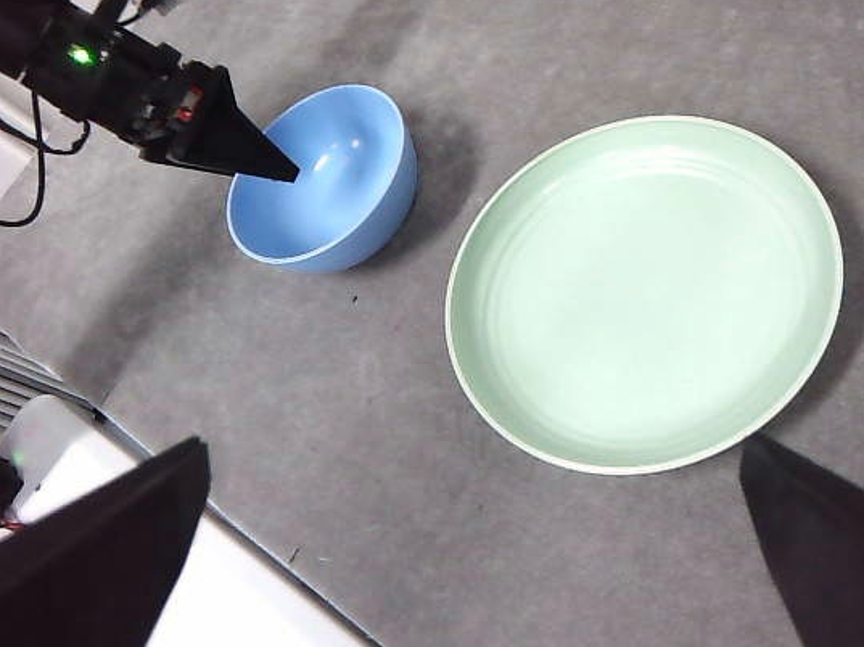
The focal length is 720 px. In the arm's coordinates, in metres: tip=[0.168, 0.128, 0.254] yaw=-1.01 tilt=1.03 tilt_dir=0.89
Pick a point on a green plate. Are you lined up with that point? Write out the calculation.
Green plate: pixel (645, 282)
Where the gripper would land if lowered vertically: (738, 638)
Offset right in the image ≈ -0.013 m
Offset up in the image ≈ 0.170 m
Image right, in the arm's axes = (cos(yaw), sin(yaw)) = (cos(-1.01), sin(-1.01)) = (0.532, -0.847)
Image up, in the arm's axes = (-sin(yaw), cos(yaw)) = (0.847, 0.532)
Move = offset right × image right + offset up × image up = -0.013 × (0.532, -0.847) + 0.170 × (0.847, 0.532) = (0.137, 0.101) m
New position = tip + move = (0.168, 0.128) + (0.137, 0.101) = (0.305, 0.229) m
Length of the move = √(0.137² + 0.101²) = 0.170 m
Lined up (within 0.02 m)? 0.170 ≥ 0.02, so no
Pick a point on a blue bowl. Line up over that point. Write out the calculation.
Blue bowl: pixel (327, 221)
Where the gripper would land if lowered vertically: (738, 638)
Offset right in the image ≈ -0.222 m
Offset up in the image ≈ 0.271 m
Image right, in the arm's axes = (cos(yaw), sin(yaw)) = (cos(-1.01), sin(-1.01)) = (0.532, -0.847)
Image up, in the arm's axes = (-sin(yaw), cos(yaw)) = (0.847, 0.532)
Move = offset right × image right + offset up × image up = -0.222 × (0.532, -0.847) + 0.271 × (0.847, 0.532) = (0.111, 0.332) m
New position = tip + move = (0.168, 0.128) + (0.111, 0.332) = (0.279, 0.460) m
Length of the move = √(0.111² + 0.332²) = 0.350 m
Lined up to begin with (within 0.02 m)? 0.350 ≥ 0.02, so no
